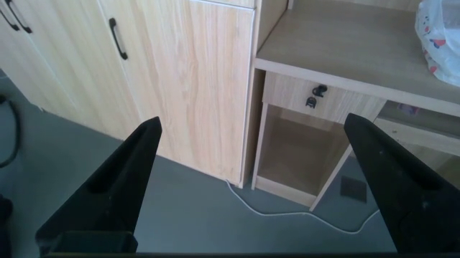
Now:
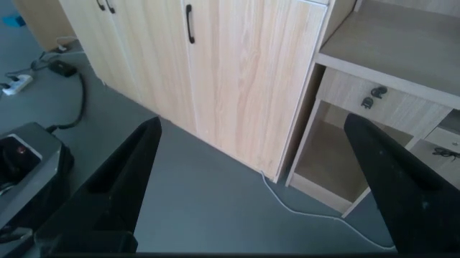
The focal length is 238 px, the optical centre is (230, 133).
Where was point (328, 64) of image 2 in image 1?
[267, 68]
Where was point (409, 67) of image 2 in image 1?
[344, 62]
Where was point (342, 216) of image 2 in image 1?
[310, 210]
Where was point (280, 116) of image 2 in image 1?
[231, 124]
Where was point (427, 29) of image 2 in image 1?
[356, 22]
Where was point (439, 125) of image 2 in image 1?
[378, 116]
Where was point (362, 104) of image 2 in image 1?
[307, 104]
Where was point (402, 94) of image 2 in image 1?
[341, 90]
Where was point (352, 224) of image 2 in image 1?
[319, 216]
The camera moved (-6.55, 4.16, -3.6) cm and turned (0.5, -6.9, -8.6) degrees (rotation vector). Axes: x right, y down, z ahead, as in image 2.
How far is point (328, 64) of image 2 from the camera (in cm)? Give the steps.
In image 1: (267, 68)
Lens distortion: small
With the camera's turn undone = (267, 68) rotated by (-0.5, 6.9, 8.6) degrees = (306, 77)
Disparity in x = 306 - 328 = -22 px
Pixels from centre = 306 - 230 = 76 px
Depth = (focal length * move right - pixels from centre * move ahead) / disparity = (238 * (-6.55) - 76 * (-3.6)) / (-22) = (-1558.9 - (-273.6)) / (-22) = -1285.3 / (-22) = 58.4 cm
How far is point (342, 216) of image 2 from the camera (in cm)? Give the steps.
In image 1: (310, 210)
Lens distortion: small
With the camera's turn undone = (310, 210) rotated by (-0.5, 6.9, 8.6) degrees = (330, 230)
Disparity in y = 230 - 216 = 14 px
Pixels from centre = 230 - 133 = 97 px
Depth = (focal length * move down - pixels from centre * move ahead) / disparity = (238 * 4.16 - 97 * (-3.6)) / 14 = (990.08 - (-349.2)) / 14 = 1339.28 / 14 = 95.7 cm
